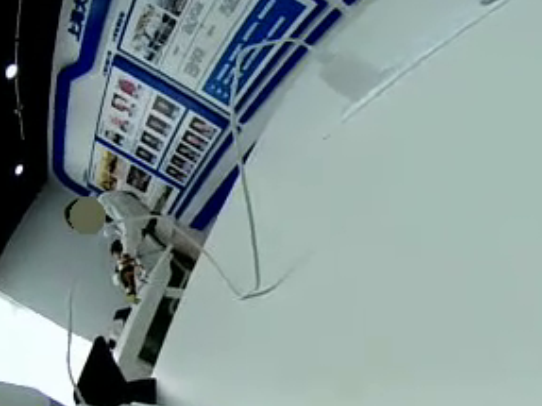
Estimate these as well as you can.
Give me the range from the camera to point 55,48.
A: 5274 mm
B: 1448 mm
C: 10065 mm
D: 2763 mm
D
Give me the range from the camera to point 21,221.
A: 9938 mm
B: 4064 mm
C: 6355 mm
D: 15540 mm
B
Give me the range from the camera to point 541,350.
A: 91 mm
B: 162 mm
A
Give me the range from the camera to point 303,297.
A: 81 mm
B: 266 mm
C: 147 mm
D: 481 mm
B
